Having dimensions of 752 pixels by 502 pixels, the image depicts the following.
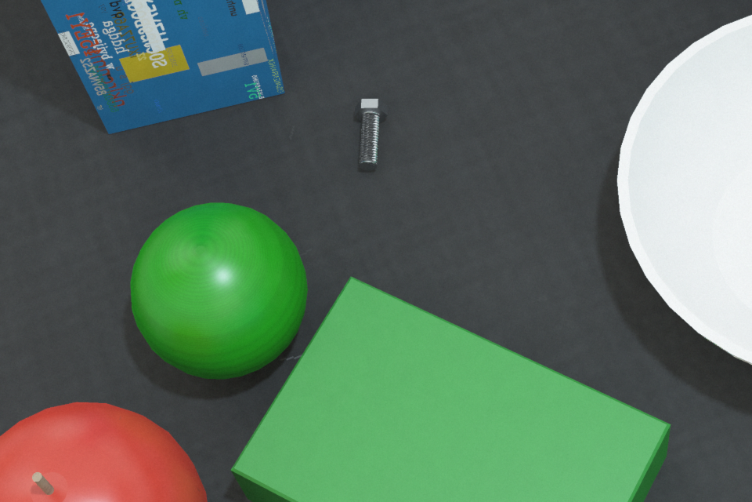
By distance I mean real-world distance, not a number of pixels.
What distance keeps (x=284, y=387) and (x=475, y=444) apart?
0.186ft

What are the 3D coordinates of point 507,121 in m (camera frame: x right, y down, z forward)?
(0.043, -0.042, 0.504)

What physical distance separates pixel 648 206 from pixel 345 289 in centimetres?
9.1

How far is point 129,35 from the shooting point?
18.75 inches

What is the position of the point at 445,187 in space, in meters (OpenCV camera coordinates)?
(0.022, -0.020, 0.495)

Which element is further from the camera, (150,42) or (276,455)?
(150,42)

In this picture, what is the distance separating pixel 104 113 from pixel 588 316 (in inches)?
6.68

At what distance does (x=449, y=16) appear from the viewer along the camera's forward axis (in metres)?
0.526

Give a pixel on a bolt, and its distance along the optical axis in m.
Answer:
(370, 130), 0.500 m

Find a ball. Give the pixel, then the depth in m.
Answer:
[218, 290], 0.433 m

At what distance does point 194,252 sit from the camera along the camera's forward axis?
0.436 m

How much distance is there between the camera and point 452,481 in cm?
42.3

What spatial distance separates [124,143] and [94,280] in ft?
0.166

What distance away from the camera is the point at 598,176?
0.491 meters

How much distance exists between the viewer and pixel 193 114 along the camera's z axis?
51.9 cm

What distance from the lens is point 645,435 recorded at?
422mm

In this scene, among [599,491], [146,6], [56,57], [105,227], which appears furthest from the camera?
[56,57]

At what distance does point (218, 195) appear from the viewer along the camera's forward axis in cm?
50.4

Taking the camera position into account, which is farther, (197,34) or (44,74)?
(44,74)
